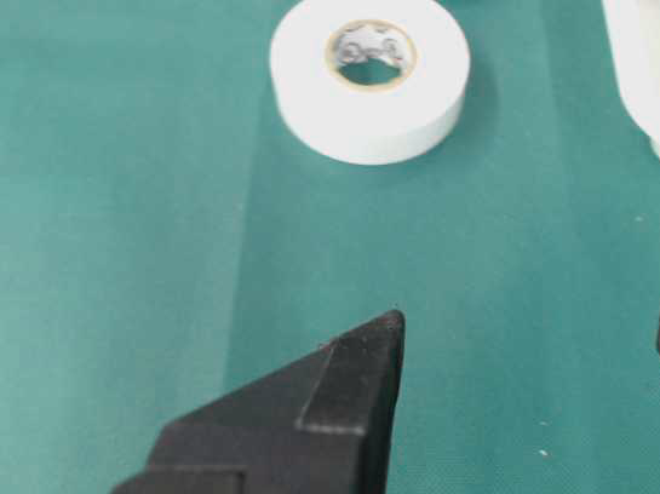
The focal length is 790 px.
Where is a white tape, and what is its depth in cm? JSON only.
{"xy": [391, 121], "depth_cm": 28.9}
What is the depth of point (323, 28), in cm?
30.8
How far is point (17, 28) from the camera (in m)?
0.325
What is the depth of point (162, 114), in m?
0.309
